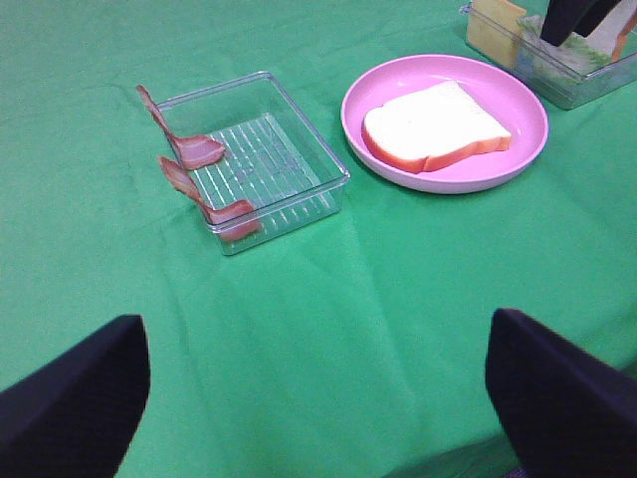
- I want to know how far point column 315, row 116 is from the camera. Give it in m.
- around 0.568 meters
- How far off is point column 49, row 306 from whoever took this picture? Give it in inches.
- around 16.3 inches
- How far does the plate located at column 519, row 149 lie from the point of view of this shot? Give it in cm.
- around 50.7 centimeters
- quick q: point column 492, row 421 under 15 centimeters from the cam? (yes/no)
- no
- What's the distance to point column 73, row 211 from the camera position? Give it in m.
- around 0.482 meters
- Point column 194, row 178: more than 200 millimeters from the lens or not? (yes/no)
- yes
